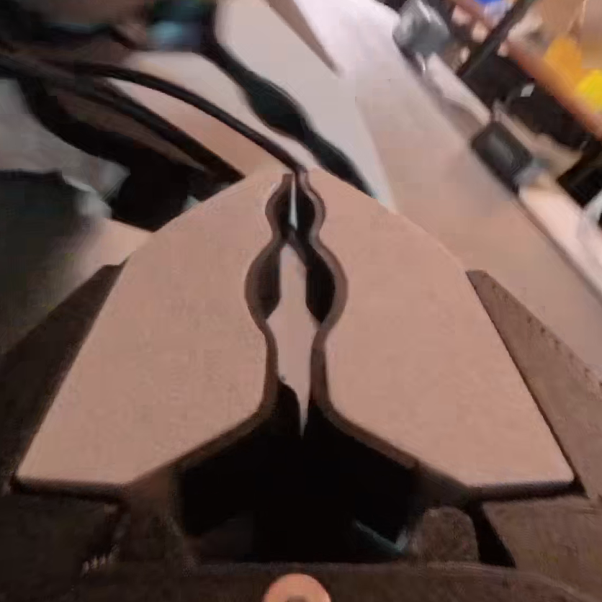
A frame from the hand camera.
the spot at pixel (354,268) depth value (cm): 10
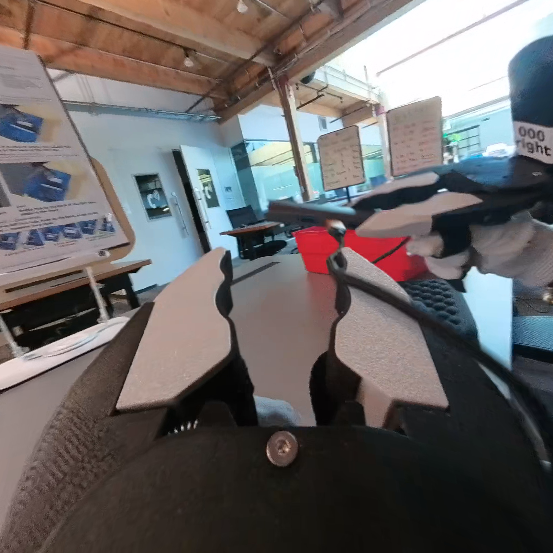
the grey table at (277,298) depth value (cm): 51
